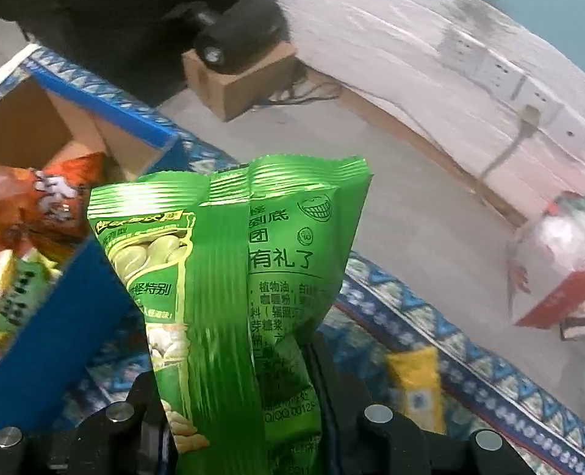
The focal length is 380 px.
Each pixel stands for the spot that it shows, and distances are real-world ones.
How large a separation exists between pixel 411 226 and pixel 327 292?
74.4 centimetres

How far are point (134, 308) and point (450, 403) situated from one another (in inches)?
11.22

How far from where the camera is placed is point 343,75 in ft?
2.91

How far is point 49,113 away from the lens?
345mm

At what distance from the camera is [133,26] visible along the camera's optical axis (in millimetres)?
672

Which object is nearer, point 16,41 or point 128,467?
point 128,467

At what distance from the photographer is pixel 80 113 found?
31.4 cm

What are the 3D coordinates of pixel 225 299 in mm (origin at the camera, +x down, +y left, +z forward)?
(12, 13, 72)

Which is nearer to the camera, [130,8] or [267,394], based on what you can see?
[267,394]

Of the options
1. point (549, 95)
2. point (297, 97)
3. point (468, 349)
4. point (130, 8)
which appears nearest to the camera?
point (468, 349)

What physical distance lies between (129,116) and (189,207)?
21.7cm

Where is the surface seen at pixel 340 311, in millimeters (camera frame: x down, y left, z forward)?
(60, -40, 305)

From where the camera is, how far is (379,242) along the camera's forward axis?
772mm

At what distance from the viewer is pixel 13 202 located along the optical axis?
0.791 ft

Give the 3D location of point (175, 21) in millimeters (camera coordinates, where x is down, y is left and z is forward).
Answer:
(-506, 257, 742)

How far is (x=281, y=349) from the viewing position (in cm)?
7.7

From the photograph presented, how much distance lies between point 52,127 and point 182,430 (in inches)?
16.51

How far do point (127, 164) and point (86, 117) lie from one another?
65mm

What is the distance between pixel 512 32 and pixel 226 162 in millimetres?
560

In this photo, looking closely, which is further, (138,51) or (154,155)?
(138,51)

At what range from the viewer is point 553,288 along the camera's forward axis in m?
0.53

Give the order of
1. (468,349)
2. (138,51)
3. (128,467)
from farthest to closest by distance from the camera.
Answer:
(138,51)
(468,349)
(128,467)

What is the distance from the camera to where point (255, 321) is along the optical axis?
0.07 metres
